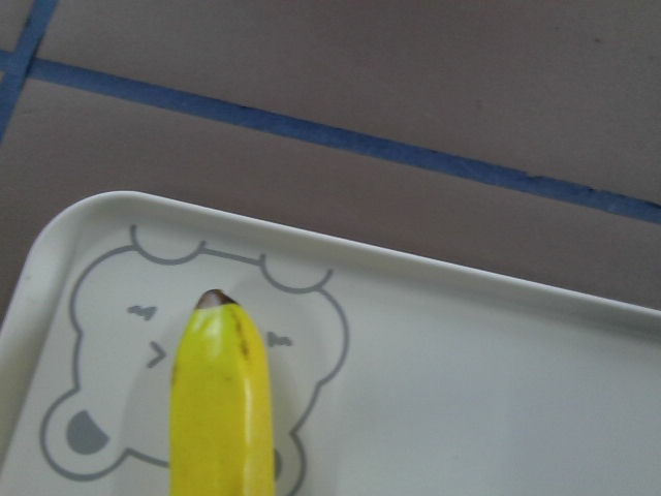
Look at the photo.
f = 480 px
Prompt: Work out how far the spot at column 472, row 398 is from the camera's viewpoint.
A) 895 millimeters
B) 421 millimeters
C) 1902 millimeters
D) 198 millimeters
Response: D) 198 millimeters

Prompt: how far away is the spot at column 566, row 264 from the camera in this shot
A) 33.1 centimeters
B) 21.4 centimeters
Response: B) 21.4 centimeters

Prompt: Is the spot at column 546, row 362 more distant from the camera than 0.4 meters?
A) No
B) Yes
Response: A) No

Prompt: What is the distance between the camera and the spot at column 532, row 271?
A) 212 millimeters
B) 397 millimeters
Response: A) 212 millimeters

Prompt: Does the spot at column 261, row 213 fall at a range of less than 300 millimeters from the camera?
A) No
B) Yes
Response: B) Yes

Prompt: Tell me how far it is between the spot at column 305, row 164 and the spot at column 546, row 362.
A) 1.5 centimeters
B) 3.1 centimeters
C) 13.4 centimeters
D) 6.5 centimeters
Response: C) 13.4 centimeters

